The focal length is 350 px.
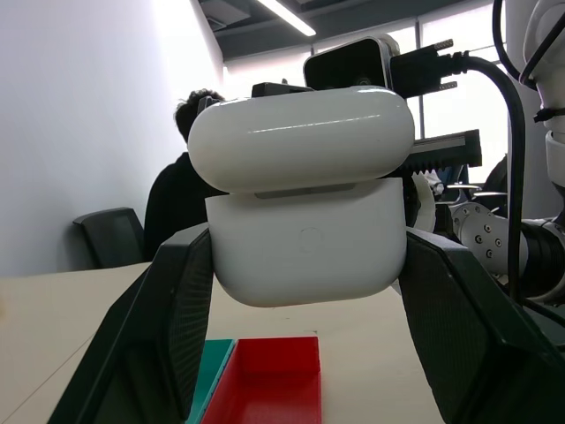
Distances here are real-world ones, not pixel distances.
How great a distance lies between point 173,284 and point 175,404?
2.4cm

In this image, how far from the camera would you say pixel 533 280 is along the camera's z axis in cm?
26.0

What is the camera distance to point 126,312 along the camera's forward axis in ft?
0.21

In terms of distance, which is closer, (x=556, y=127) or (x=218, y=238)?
(x=218, y=238)

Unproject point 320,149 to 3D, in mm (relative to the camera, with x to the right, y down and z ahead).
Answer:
(8, -14, 74)

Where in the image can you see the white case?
(309, 237)

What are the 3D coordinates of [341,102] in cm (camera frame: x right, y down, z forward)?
(1.3, -2.5, 7.6)

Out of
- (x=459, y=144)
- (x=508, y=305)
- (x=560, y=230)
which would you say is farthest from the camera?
(x=560, y=230)

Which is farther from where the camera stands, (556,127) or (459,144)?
(556,127)

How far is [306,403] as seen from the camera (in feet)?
0.97

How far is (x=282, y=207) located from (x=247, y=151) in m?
0.02

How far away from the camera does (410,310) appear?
0.285 feet

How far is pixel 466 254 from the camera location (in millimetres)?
73

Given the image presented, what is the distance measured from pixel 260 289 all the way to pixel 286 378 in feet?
0.91

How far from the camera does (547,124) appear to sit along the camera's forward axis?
0.28m

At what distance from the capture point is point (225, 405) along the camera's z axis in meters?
0.28

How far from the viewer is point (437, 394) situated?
0.07 metres

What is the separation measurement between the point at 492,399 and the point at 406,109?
0.06 metres
